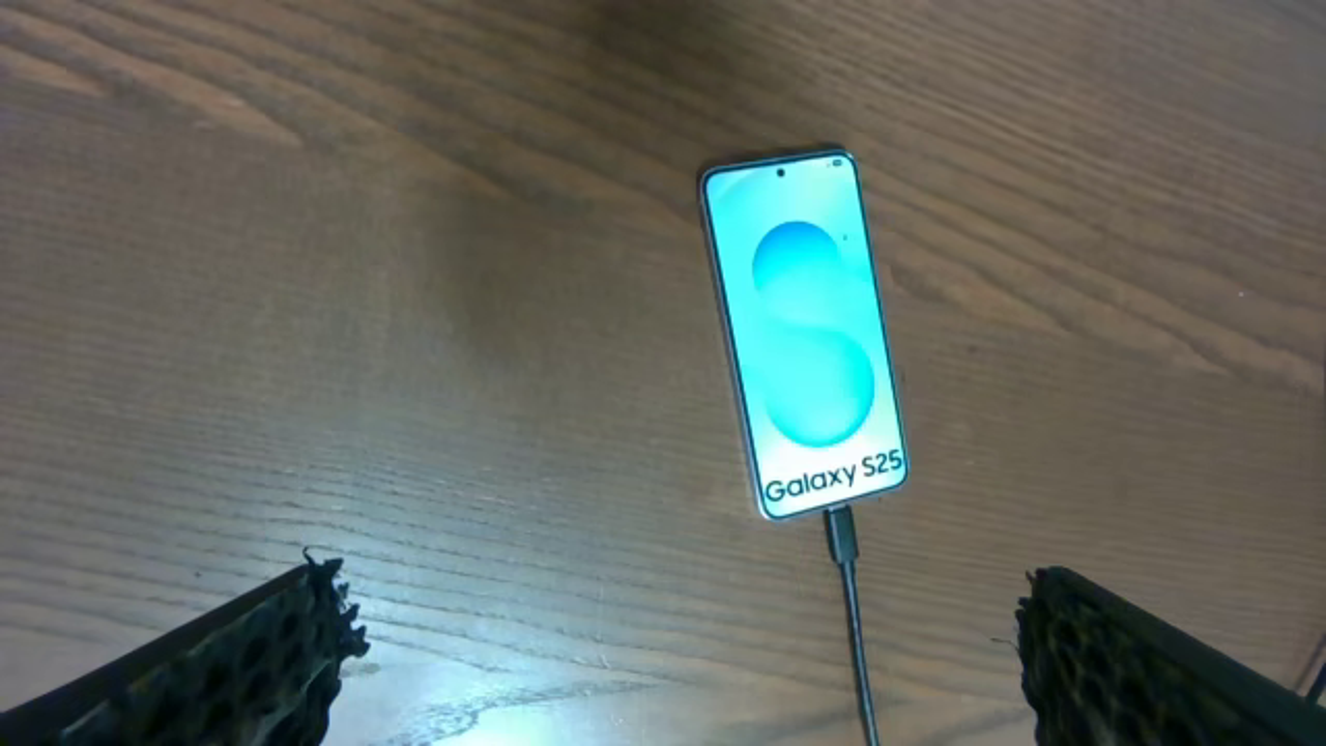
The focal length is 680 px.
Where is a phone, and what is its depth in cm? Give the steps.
Location: (780, 199)
Endpoints: (774, 157), (835, 503)
Size in the image = sqrt((835 - 774)^2 + (503 - 157)^2) = 351 px
Real size: about 14.5 cm
Depth = focal length * real size / size in the image = 680 * 14.5 / 351 = 28.1 cm
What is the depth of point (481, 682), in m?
0.256
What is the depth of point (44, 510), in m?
0.220
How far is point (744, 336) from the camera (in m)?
0.272
